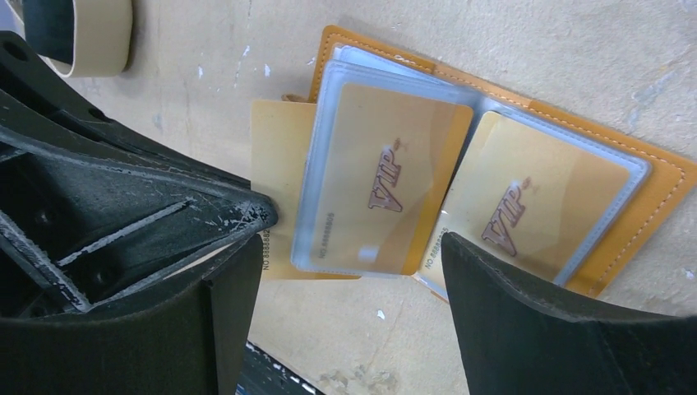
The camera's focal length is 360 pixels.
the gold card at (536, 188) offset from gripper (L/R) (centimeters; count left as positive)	-7.2
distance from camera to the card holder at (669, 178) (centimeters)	12.1
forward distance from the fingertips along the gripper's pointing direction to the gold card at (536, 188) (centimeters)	0.9
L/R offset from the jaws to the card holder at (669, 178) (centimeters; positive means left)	-10.9
